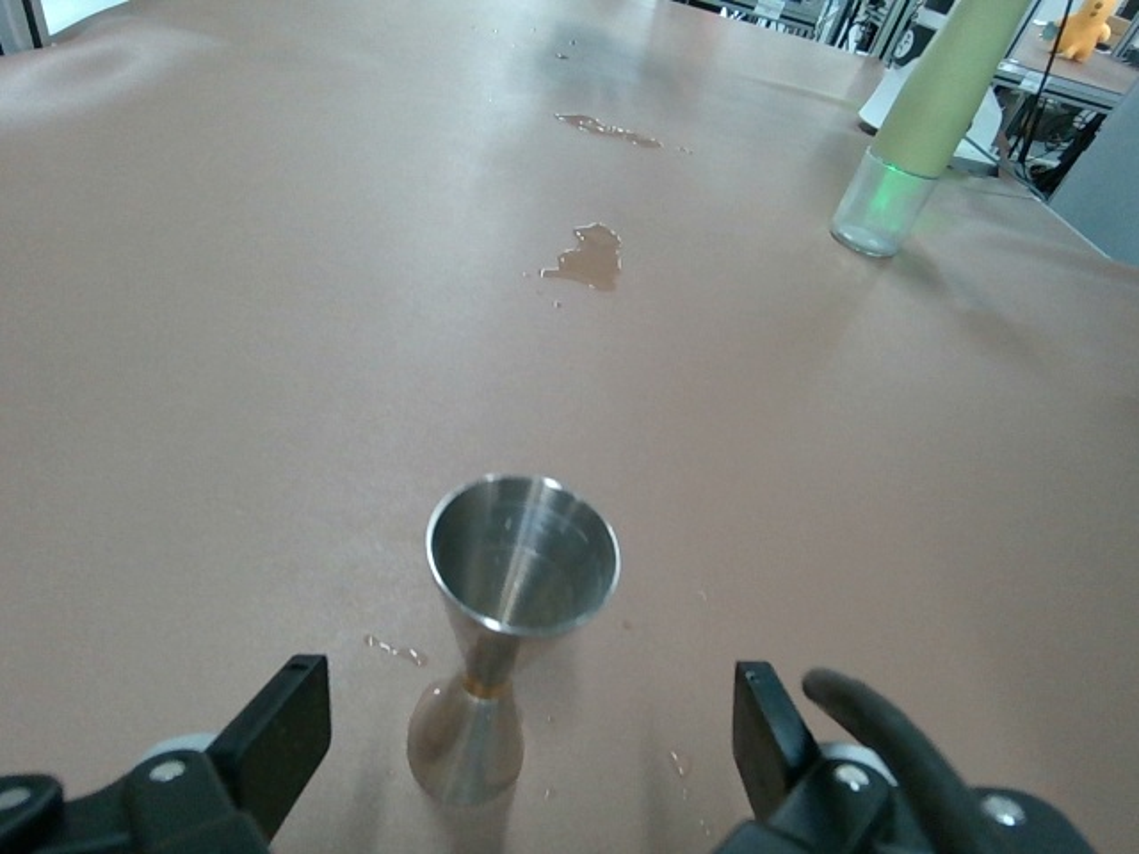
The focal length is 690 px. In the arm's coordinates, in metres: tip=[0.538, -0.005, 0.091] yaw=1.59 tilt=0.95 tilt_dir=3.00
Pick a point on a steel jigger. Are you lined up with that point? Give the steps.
Steel jigger: pixel (509, 632)
Going straight down, the gripper lands at: (484, 837)
Error right in the image: about -0.008 m (measured in the arm's xy plane; from this camera angle, the point appears right of the landing spot)
Error up in the image: about 0.005 m
Image right, in the arm's axes = (cos(yaw), sin(yaw)) = (cos(1.59), sin(1.59)) = (-0.019, 1.000)
Image up, in the arm's axes = (-sin(yaw), cos(yaw)) = (-1.000, -0.019)
Move = error right * image right + error up * image up = -0.008 * (-0.019, 1.000) + 0.005 * (-1.000, -0.019) = (-0.005, -0.008) m
Target = tip + move = (0.538, -0.005) + (-0.005, -0.008) = (0.533, -0.013) m
Distance to move = sqrt((-0.005)^2 + (-0.008)^2) = 0.009 m
Lined up (within 0.02 m)? 0.009 < 0.02, so yes
